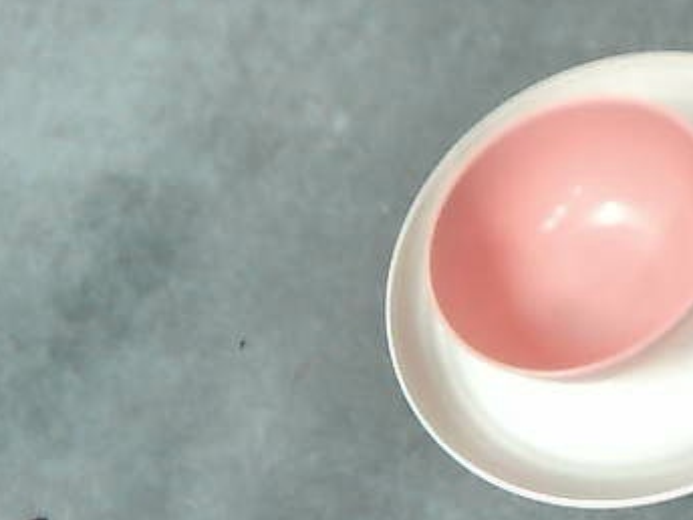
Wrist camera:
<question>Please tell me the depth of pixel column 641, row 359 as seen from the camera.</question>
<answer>about 36.5 centimeters</answer>
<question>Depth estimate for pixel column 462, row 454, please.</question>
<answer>about 36.9 centimeters</answer>
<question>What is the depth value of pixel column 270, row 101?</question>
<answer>about 54.4 centimeters</answer>
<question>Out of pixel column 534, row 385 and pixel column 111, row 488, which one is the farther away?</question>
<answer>pixel column 111, row 488</answer>
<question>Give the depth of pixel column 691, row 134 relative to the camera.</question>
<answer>about 33.7 centimeters</answer>
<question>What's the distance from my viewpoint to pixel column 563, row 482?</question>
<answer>about 35.3 centimeters</answer>
